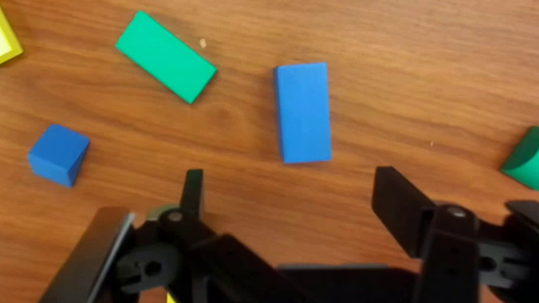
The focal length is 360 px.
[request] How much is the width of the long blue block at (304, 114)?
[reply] Roughly 0.031 m
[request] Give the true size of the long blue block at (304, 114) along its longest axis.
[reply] Roughly 0.060 m
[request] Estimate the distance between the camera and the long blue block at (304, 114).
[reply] Roughly 0.218 m
